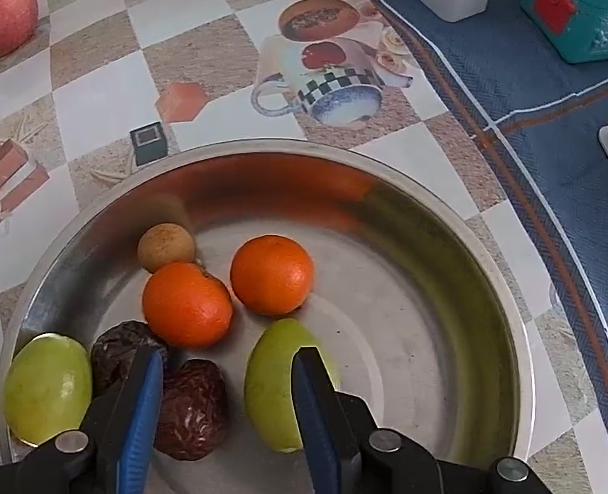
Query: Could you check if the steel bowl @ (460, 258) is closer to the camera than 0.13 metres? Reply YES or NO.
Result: NO
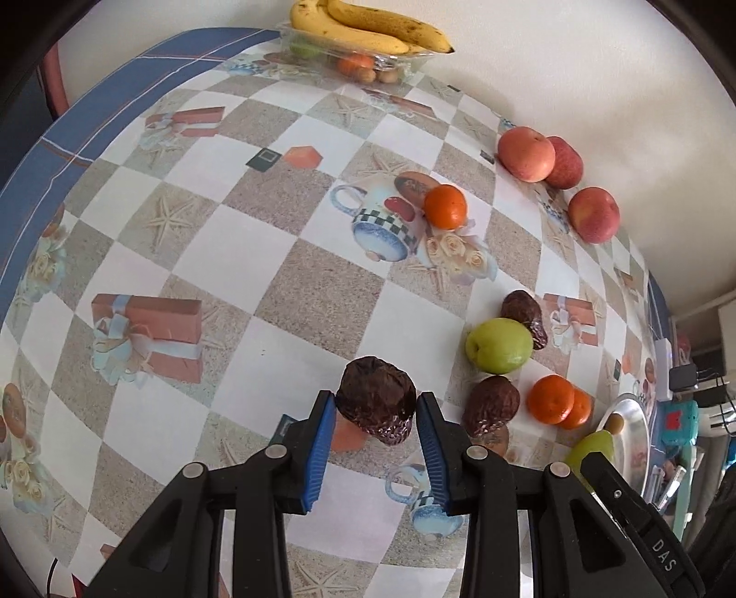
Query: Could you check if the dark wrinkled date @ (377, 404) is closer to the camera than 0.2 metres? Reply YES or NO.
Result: YES
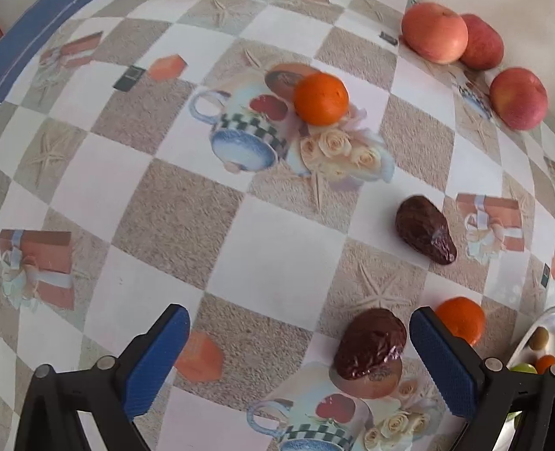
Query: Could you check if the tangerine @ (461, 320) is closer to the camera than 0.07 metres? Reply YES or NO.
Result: NO
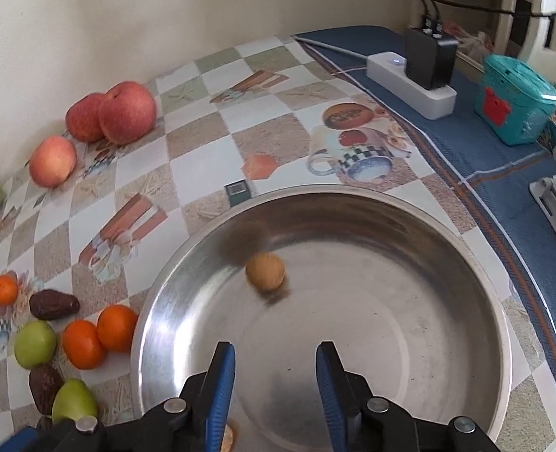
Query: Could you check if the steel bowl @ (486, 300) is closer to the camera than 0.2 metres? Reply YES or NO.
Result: YES
